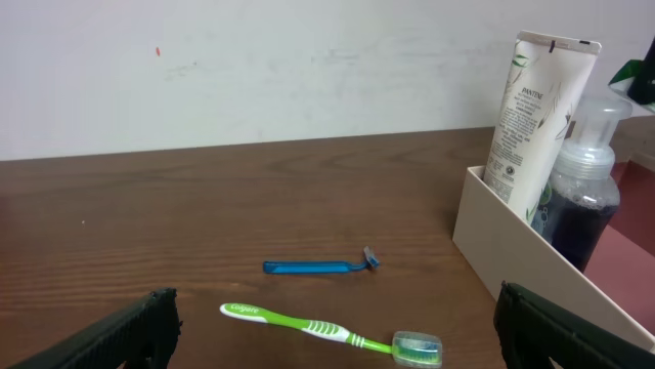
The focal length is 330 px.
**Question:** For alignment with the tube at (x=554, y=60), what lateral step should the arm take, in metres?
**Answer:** Close to 0.161 metres to the right.

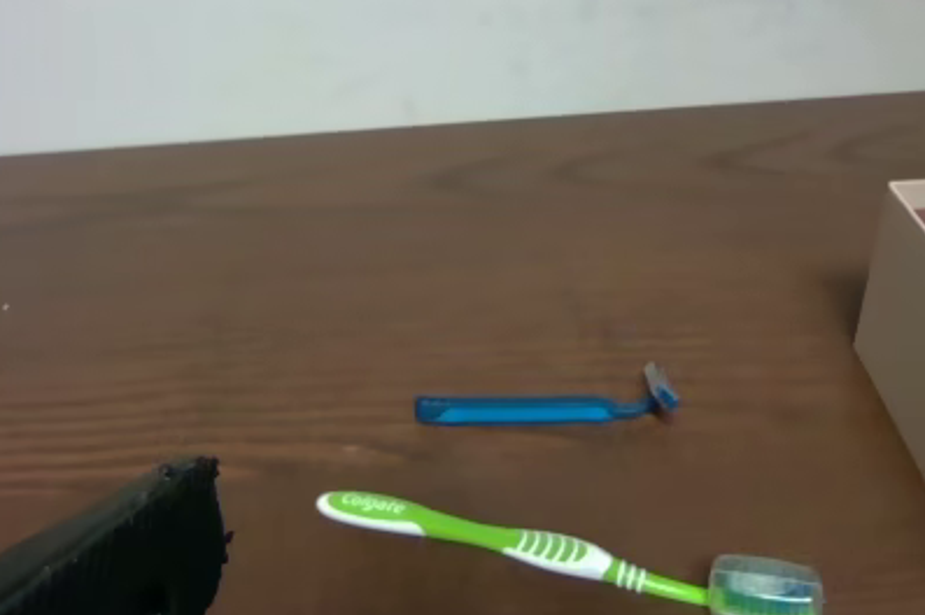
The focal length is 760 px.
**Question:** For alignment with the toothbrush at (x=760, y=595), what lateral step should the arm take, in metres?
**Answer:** Close to 0.064 metres to the right.

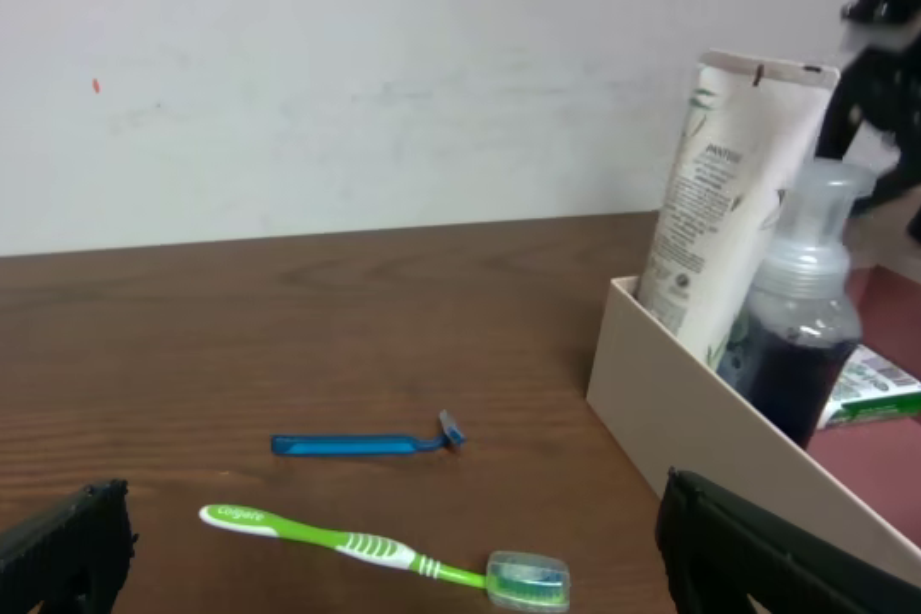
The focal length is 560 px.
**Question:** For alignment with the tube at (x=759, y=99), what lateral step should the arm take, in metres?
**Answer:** Close to 0.162 metres to the right.

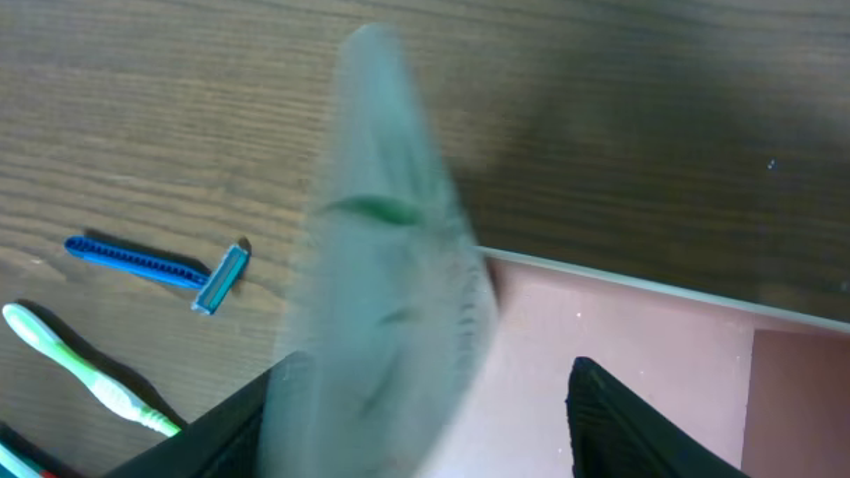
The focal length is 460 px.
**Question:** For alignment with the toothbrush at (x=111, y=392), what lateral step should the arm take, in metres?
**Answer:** Close to 0.187 metres to the left.

